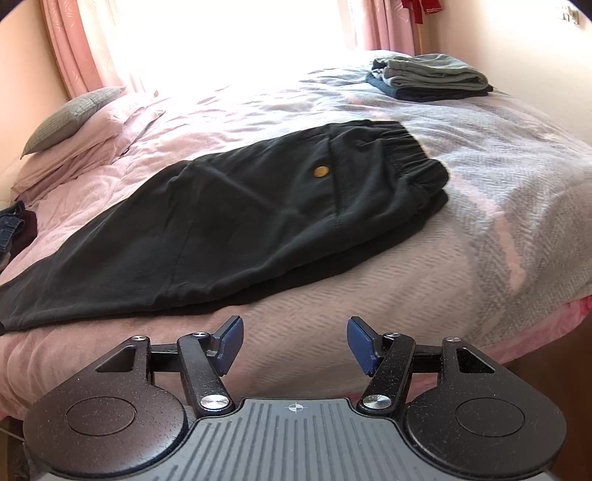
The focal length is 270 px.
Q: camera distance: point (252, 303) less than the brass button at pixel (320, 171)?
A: yes
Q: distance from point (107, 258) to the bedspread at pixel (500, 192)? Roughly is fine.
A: about 49 centimeters
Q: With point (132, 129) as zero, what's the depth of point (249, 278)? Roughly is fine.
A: about -58 centimeters
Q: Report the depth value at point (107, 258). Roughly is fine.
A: about 30 centimeters
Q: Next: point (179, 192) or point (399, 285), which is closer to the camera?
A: point (399, 285)
